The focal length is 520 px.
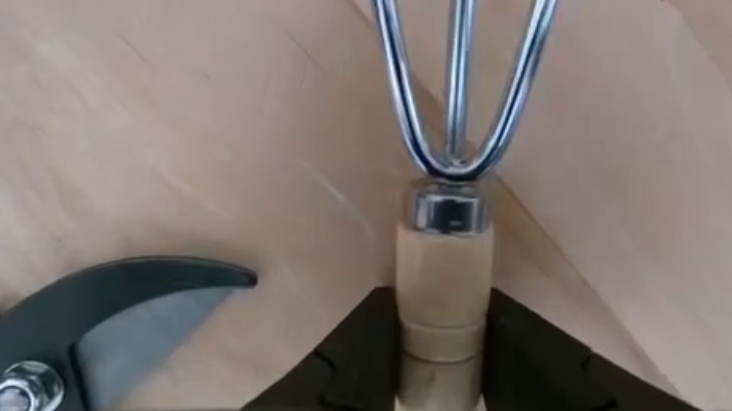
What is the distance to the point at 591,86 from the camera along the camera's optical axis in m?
0.101

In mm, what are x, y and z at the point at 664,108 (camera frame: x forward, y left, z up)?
(101, -60, 20)

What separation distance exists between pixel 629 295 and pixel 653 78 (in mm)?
46

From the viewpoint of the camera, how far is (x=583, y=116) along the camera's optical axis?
102mm

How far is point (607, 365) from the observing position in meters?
0.068

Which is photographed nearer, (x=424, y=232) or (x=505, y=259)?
(x=424, y=232)

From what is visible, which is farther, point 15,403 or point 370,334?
point 15,403

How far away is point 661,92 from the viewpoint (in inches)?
3.96

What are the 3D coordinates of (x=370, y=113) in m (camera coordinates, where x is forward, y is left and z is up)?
(0.102, -0.001, 0.018)

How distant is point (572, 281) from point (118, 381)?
0.099m

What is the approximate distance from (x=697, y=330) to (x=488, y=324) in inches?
2.24

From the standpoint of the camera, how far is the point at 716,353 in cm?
11.1

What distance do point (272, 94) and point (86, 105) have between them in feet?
0.119

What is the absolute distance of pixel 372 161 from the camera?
4.10 inches

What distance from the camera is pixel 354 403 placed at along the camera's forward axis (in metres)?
0.061

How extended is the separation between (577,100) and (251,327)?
0.270ft

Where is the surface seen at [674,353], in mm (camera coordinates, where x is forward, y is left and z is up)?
(111, -70, -33)

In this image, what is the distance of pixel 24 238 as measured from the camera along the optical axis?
10.9 centimetres

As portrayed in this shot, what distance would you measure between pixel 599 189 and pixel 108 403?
4.46 inches

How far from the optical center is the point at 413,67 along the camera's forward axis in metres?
0.101

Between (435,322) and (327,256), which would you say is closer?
(435,322)
